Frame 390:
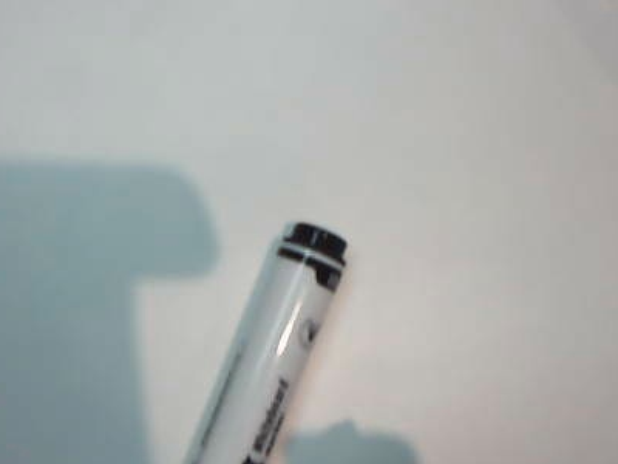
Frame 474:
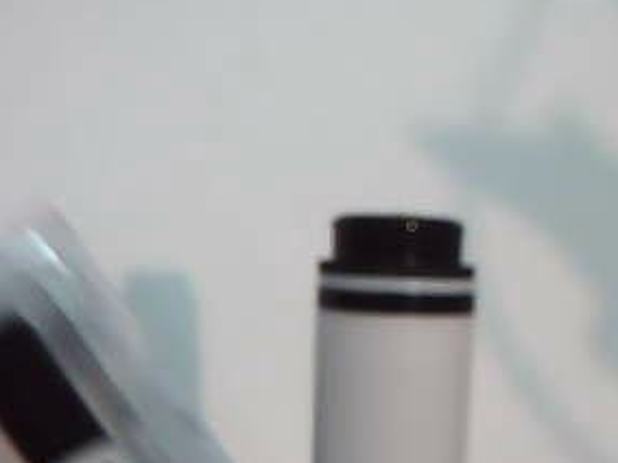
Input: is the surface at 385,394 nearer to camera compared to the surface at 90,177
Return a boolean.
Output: true
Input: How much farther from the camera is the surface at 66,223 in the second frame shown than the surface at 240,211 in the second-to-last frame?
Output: 0.061 m
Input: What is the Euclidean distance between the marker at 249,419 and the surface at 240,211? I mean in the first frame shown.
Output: 0.048 m
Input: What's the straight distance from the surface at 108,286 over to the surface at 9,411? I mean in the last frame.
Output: 0.037 m
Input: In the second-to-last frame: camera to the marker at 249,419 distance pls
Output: 0.145 m
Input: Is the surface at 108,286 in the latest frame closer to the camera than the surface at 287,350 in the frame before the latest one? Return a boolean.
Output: false
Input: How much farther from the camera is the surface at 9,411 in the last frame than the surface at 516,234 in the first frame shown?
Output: 0.026 m
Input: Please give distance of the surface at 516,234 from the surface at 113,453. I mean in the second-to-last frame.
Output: 0.106 m
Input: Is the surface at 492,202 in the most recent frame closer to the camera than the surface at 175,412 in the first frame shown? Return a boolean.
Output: false
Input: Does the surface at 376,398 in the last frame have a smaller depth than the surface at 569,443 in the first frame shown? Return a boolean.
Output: true
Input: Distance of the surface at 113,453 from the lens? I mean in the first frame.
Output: 0.153 m
